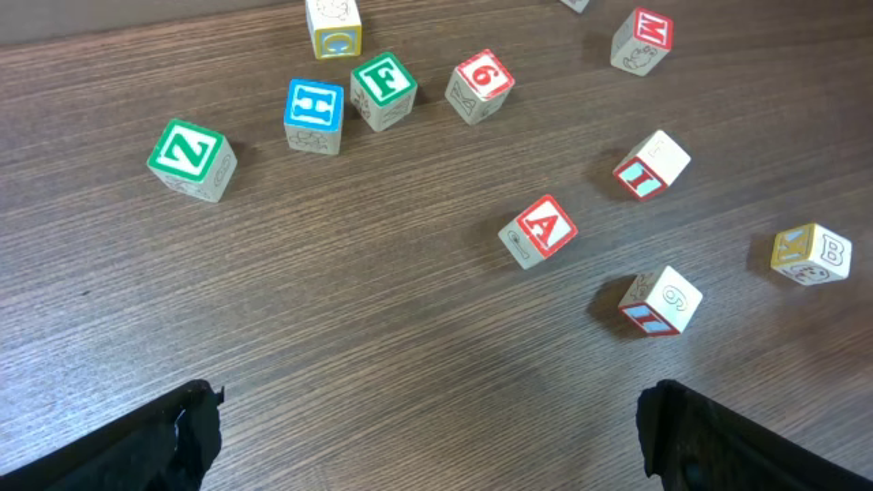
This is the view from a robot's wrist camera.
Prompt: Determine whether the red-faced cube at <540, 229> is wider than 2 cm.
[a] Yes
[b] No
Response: a

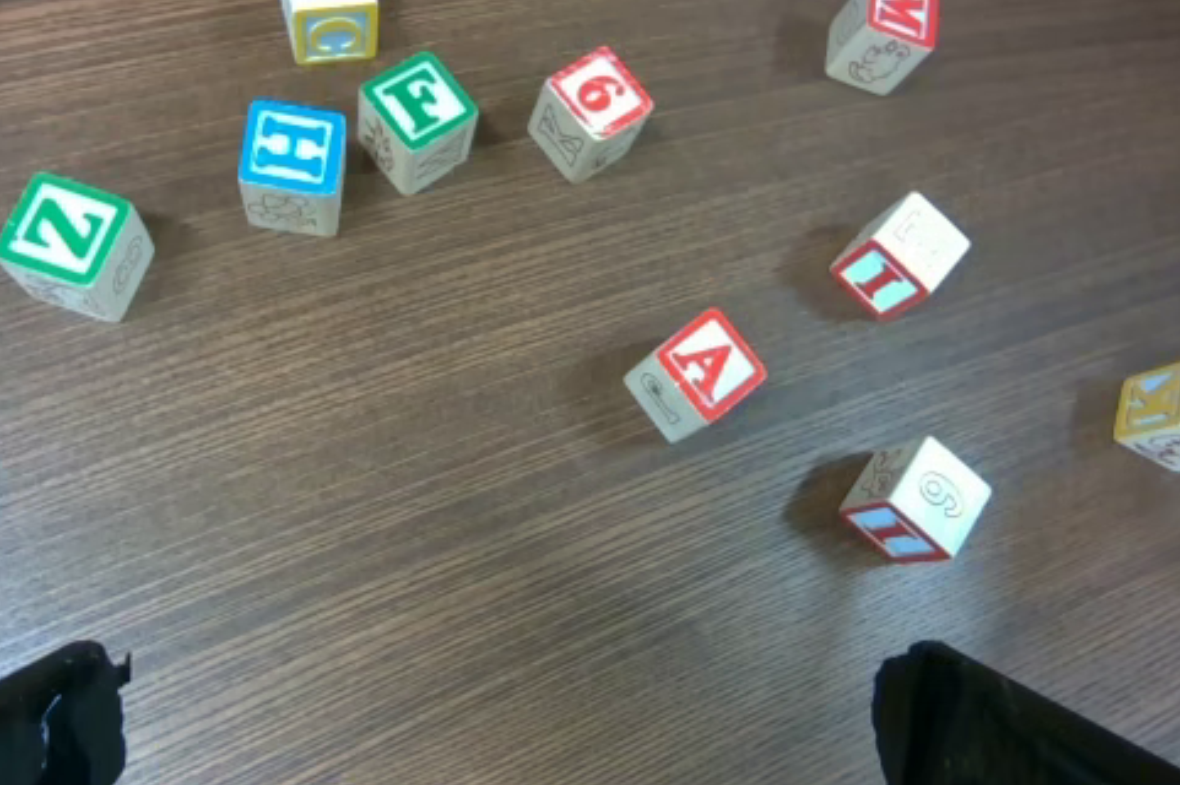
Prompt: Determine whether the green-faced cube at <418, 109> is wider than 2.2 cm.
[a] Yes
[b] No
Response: a

